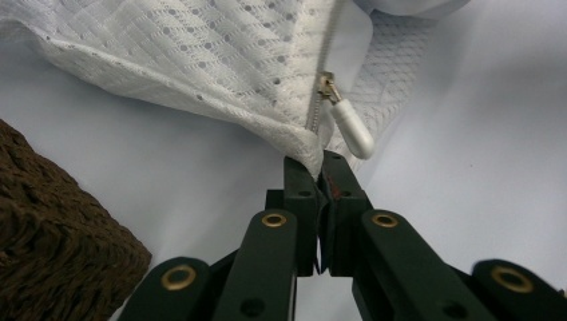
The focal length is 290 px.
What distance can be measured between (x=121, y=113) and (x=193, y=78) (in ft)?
0.32

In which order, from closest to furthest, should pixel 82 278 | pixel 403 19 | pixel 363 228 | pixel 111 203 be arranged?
pixel 363 228, pixel 82 278, pixel 111 203, pixel 403 19

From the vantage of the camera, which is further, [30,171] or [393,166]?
[393,166]

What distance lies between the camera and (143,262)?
122 millimetres

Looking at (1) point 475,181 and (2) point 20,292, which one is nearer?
(2) point 20,292

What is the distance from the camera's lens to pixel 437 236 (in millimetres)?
149

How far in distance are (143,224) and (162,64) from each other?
0.276 ft

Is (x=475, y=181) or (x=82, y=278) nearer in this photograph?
(x=82, y=278)

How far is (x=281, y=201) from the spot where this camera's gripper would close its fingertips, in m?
0.03

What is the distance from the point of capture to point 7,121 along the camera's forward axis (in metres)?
0.16

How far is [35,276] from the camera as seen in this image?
7.2 cm

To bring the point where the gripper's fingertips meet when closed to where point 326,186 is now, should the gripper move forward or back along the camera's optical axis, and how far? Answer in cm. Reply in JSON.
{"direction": "back", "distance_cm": 2.9}

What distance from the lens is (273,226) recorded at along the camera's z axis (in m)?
0.07

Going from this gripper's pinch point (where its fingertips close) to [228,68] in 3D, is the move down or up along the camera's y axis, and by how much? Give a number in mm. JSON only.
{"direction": "up", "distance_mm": 36}

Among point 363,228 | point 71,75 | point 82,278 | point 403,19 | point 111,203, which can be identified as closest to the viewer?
point 363,228

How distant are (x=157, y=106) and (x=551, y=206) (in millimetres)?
229

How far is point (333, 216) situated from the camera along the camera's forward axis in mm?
77

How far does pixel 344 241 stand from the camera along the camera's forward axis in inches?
3.04

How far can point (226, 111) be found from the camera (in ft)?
0.29

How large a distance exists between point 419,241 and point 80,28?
13.1cm

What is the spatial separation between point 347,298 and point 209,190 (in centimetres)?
8.6

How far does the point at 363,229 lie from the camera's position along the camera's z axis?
0.07 metres

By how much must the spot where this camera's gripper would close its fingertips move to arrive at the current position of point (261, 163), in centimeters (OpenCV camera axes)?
(-2.2, -0.6, 4.6)

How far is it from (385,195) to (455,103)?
81 mm

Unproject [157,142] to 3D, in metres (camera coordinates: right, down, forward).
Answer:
(-0.070, -0.010, 0.160)

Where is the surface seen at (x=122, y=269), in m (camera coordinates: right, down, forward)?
(-0.061, 0.041, 0.108)

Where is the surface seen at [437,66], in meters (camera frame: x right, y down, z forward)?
(0.103, -0.063, 0.192)
